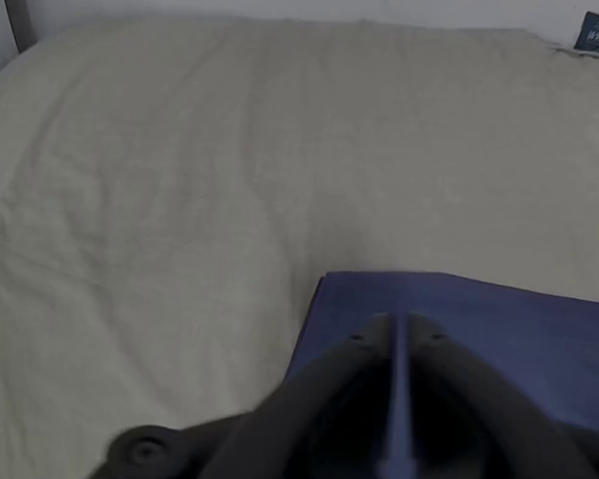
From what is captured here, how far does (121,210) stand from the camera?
0.367 m

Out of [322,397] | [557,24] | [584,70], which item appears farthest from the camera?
[557,24]

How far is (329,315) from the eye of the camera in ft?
0.929

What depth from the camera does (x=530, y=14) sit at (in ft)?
2.092

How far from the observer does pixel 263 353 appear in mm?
274

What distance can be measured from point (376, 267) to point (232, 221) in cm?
14.8

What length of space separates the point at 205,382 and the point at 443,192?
29.9 centimetres

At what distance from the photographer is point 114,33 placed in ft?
2.350

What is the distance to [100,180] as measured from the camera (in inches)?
15.62

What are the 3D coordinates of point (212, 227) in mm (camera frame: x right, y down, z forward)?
(-87, -9, 347)

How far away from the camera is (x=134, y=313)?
29.9 centimetres

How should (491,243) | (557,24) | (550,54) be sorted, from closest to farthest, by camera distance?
(491,243), (550,54), (557,24)

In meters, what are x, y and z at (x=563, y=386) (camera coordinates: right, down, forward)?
(0.194, 0.132, 0.208)

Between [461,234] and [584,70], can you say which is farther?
[584,70]

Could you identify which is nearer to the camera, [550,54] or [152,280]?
[152,280]

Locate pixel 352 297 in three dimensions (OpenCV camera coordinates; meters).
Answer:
(0.042, 0.049, 0.286)

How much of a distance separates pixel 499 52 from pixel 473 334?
64.9 centimetres

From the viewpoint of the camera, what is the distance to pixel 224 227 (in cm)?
34.7

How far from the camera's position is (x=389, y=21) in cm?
74.5

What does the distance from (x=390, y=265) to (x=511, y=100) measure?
0.395m

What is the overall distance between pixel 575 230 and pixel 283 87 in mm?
453

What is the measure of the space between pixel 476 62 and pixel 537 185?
13.97 inches
